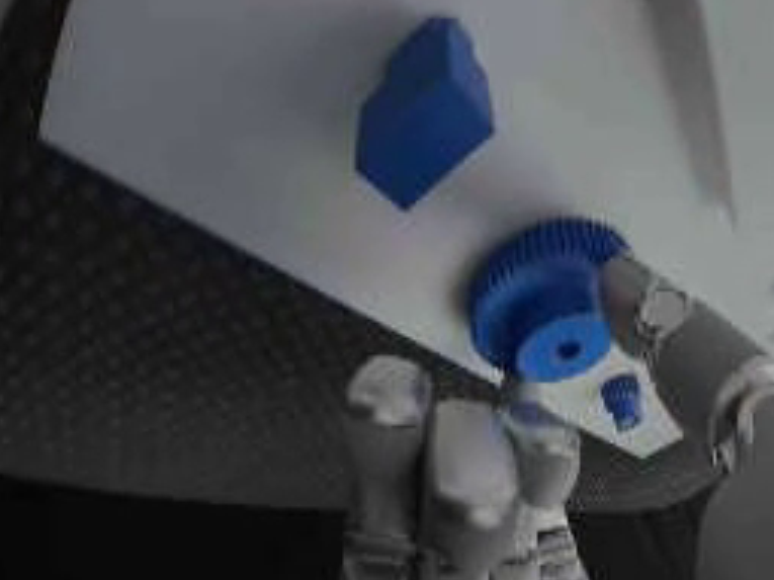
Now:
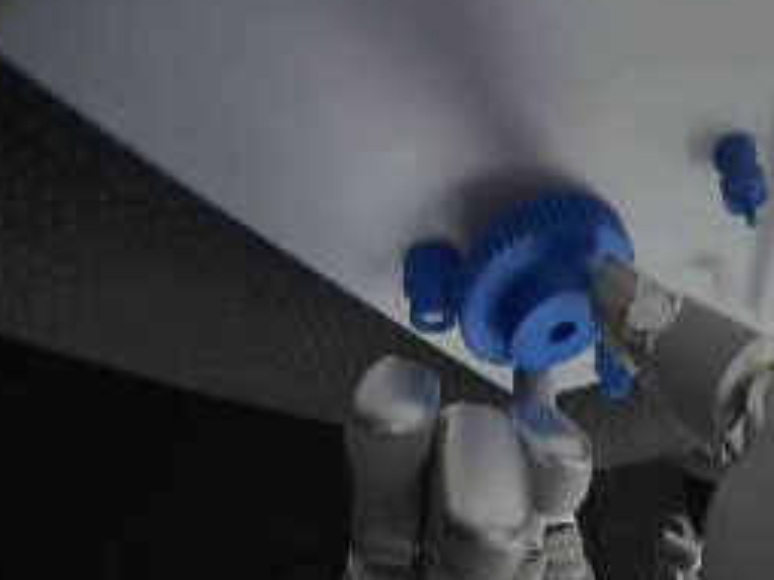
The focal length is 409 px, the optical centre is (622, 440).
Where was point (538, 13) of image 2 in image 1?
[708, 258]
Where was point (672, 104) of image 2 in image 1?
[766, 274]
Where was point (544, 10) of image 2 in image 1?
[711, 256]
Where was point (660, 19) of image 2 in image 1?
[764, 243]
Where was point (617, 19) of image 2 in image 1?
[744, 250]
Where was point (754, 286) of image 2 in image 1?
out of view
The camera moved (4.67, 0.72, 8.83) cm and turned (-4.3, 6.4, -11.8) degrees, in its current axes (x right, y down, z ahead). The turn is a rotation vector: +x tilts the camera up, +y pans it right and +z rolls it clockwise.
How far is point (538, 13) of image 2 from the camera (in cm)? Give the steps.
Match in image 1: (708, 258)
Lens distortion: too large to triangulate
Depth by eye ≈ 6.6 cm
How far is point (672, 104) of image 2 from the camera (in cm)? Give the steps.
Match in image 1: (766, 274)
Lens distortion: too large to triangulate
Depth by eye ≈ 9.2 cm
